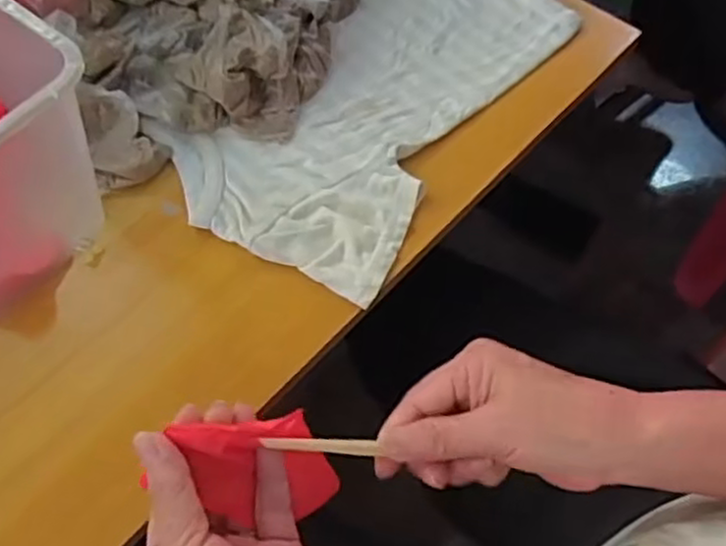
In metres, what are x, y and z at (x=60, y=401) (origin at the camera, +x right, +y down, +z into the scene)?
(-0.181, 0.077, 0.438)

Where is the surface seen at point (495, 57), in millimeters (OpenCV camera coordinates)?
(102, -165, 559)

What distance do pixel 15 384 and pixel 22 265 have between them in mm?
82

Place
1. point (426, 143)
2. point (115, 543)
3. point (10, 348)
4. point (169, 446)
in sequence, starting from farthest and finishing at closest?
point (426, 143), point (10, 348), point (115, 543), point (169, 446)

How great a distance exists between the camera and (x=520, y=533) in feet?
1.855

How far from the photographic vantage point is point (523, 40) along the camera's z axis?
567mm

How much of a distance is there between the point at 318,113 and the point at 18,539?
33.3cm

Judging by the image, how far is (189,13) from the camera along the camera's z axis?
0.563m

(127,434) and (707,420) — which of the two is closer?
(707,420)

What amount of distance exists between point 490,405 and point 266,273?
180 millimetres

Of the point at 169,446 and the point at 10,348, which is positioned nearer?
the point at 169,446

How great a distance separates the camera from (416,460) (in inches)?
14.51

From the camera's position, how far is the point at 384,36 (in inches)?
22.45

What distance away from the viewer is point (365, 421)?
2.099 ft

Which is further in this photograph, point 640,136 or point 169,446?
point 640,136

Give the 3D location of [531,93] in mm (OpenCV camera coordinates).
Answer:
(126, -133, 543)

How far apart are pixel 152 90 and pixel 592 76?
1.081 ft

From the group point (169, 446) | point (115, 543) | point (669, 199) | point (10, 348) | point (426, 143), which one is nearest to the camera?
point (169, 446)

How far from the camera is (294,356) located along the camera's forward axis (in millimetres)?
450

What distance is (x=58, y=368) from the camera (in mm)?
453

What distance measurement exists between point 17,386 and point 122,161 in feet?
0.532

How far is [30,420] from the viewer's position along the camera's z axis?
0.433 metres
